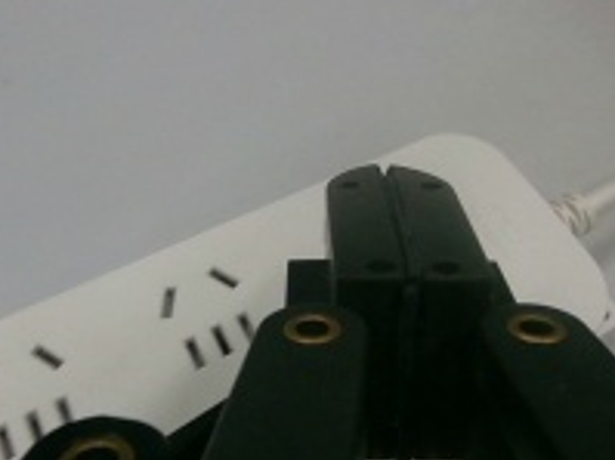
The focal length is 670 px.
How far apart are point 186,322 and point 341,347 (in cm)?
8.6

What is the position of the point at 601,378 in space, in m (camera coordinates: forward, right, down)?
(0.067, 0.030, 0.015)

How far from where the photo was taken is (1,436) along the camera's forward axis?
0.139 meters

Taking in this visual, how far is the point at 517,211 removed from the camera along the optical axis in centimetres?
16.8

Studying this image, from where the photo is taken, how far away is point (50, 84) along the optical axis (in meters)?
0.237

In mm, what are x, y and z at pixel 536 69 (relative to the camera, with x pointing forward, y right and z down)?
(238, 82, -57)

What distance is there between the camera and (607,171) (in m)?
0.213

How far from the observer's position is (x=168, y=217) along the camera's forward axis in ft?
0.673

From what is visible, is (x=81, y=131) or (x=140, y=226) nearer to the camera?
(x=140, y=226)

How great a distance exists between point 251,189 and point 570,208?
0.094 m

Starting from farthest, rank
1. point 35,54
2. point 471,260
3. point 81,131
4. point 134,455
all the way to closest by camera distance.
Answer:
point 35,54 > point 81,131 > point 471,260 > point 134,455

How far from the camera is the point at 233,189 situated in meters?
0.211

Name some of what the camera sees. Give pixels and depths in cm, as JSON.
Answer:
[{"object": "strip", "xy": [38, 396], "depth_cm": 14.4}]

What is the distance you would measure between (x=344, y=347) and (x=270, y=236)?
93 mm

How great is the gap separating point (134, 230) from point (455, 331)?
0.139 metres

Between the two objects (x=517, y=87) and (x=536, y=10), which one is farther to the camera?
(x=536, y=10)

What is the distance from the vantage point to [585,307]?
0.153 metres

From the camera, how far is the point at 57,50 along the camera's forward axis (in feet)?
0.810
